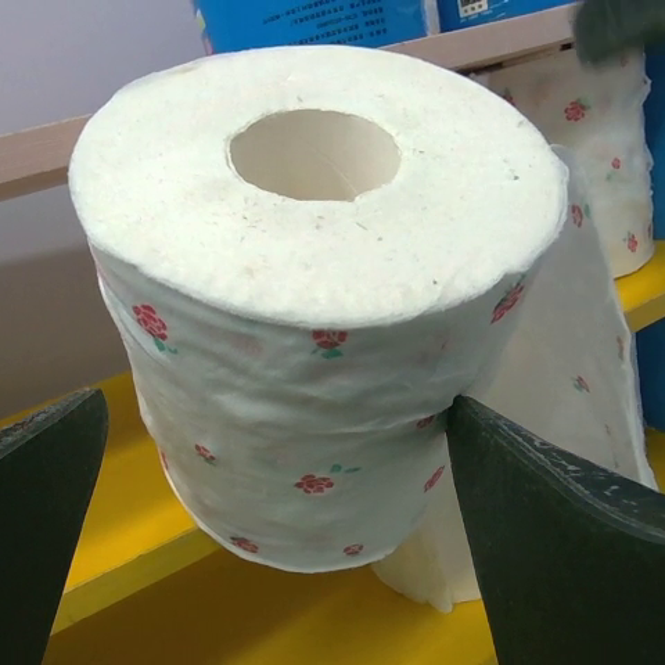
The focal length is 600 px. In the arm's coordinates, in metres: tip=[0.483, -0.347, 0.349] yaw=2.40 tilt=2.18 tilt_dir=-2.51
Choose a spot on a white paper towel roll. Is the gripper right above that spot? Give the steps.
White paper towel roll: at (322, 222)
Where the gripper would land: (273, 406)
Error right in the picture ≈ 0.022 m
Error up in the picture ≈ -0.024 m (as if seen from straight overhead; perspective puts the point's pixel above the landing spot)
Picture right, in the arm's axes = (cos(yaw), sin(yaw)) = (cos(2.40), sin(2.40)) = (-0.737, 0.675)
Picture up, in the arm's axes = (-sin(yaw), cos(yaw)) = (-0.675, -0.737)
Move = error right * picture right + error up * picture up = 0.022 * (-0.737, 0.675) + (-0.024) * (-0.675, -0.737) = (0.000, 0.033) m
New position = tip + move = (0.483, -0.347) + (0.000, 0.033) = (0.483, -0.314) m
Length of the move = sqrt(0.000^2 + 0.033^2) = 0.033 m
Lined up (within 0.02 m)? 0.033 >= 0.02, so no
